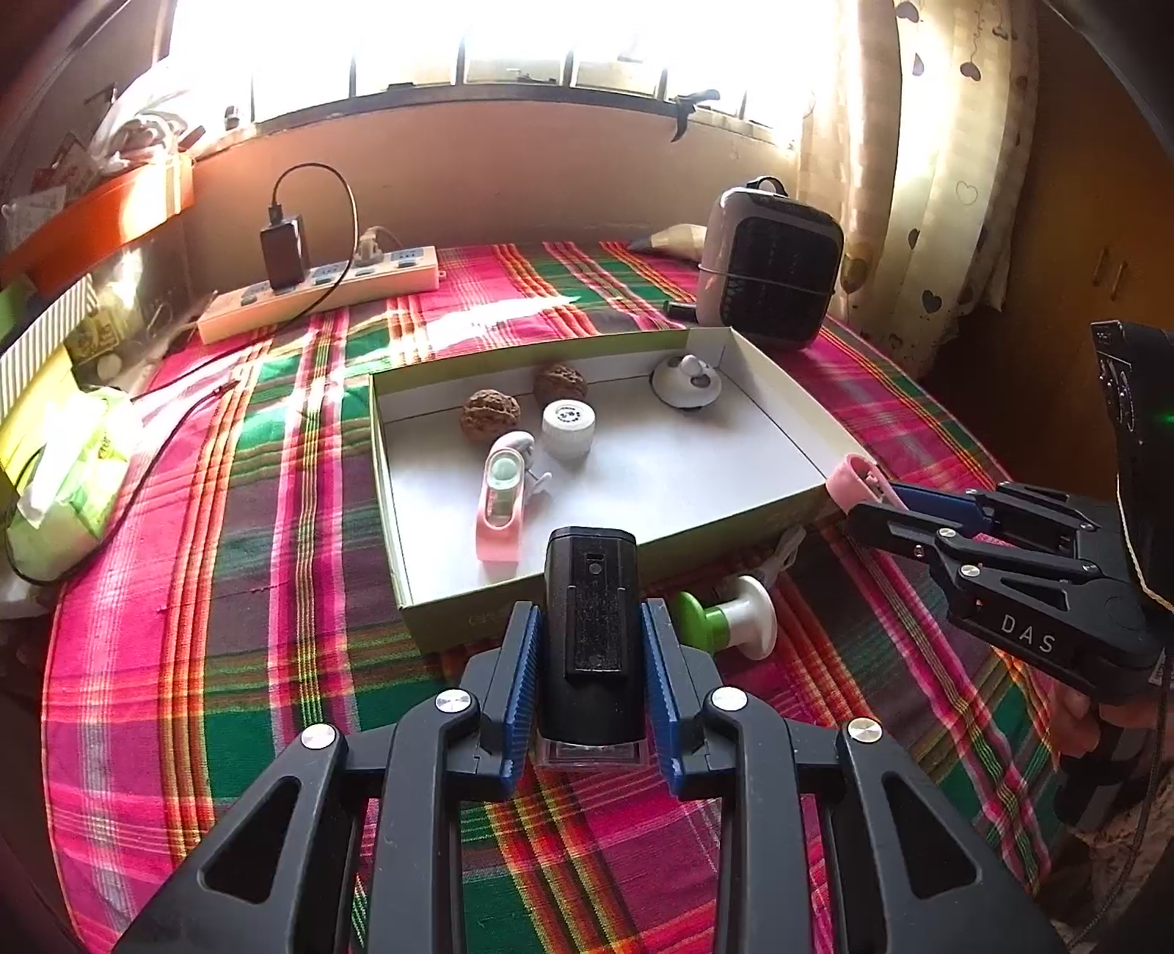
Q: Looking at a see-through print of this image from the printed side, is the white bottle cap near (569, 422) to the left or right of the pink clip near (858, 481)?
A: left
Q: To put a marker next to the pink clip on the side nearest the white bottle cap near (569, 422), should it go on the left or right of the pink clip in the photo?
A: left
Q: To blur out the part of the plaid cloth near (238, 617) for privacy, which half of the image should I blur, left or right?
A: left
